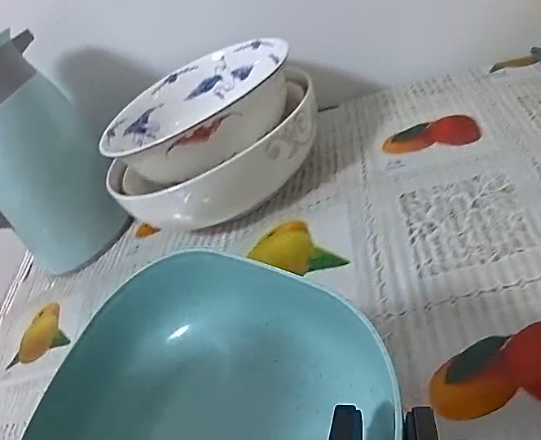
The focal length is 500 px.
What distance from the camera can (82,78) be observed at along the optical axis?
526 mm

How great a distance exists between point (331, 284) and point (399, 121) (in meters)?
0.200

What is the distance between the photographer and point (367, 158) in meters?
0.414

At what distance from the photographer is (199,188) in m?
0.361

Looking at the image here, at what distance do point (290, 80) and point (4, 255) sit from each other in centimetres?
49.7

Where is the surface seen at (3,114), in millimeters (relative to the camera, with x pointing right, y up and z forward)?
(-246, 102, 406)

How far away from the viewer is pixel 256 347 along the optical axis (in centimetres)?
16.7

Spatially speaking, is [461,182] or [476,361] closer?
[476,361]

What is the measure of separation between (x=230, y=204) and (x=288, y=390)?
23.9cm

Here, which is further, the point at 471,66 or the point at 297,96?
the point at 471,66

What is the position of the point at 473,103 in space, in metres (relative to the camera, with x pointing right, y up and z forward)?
(0.180, 0.112, 0.426)

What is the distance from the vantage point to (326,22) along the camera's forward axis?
487mm

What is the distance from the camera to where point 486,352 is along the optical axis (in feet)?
0.768

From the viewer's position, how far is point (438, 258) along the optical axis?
297 millimetres

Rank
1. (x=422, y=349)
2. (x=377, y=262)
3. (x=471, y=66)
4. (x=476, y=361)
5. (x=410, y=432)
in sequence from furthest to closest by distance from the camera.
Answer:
(x=471, y=66) → (x=377, y=262) → (x=422, y=349) → (x=476, y=361) → (x=410, y=432)

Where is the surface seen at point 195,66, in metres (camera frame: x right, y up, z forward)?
(-0.081, 0.157, 0.496)

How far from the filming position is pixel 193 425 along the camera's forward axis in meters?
0.168

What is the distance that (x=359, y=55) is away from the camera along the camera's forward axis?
50.4 cm

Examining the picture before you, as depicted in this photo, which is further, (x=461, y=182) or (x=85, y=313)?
(x=85, y=313)

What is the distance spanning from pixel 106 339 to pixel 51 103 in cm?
33.2

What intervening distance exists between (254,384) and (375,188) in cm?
23.9

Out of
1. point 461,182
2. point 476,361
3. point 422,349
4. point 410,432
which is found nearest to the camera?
point 410,432

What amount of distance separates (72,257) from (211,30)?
0.866 ft
